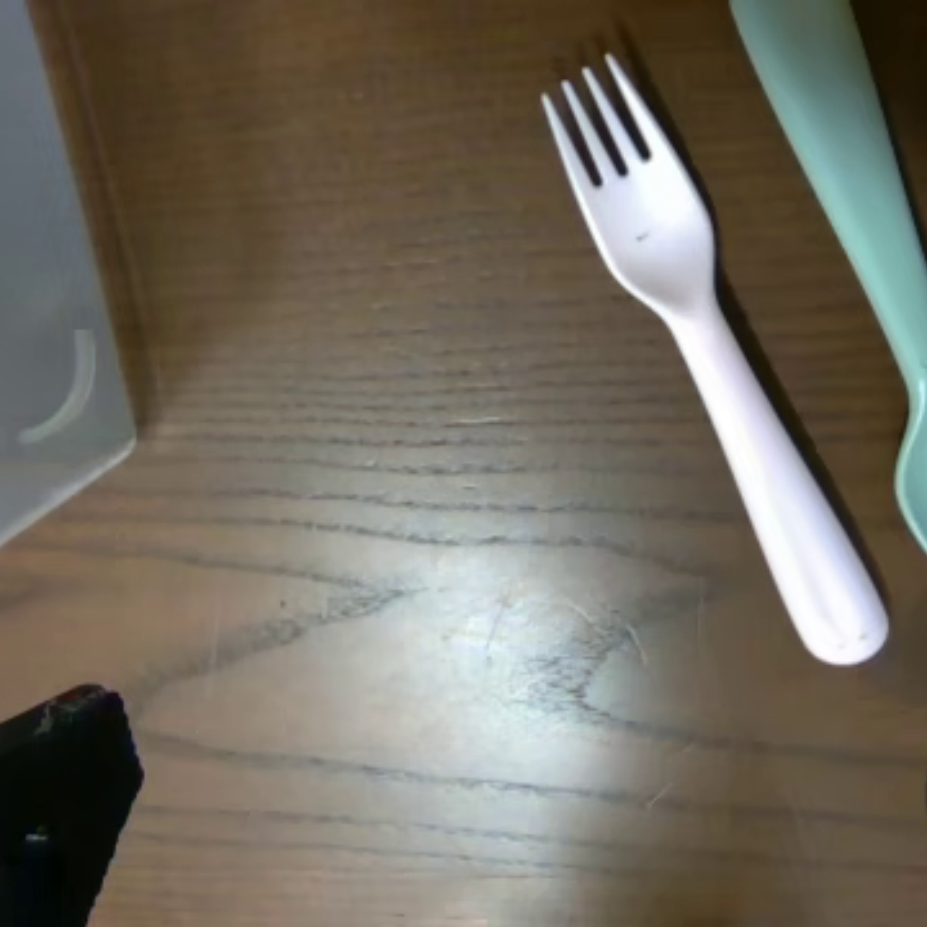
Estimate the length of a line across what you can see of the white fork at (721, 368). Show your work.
Physical size ≈ 13.9 cm
Edges: (618, 162), (866, 657)
Apparent size = √((866 − 618)² + (657 − 162)²) = 554 px
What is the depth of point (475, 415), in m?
0.216
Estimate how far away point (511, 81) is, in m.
0.190
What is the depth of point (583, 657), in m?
0.234
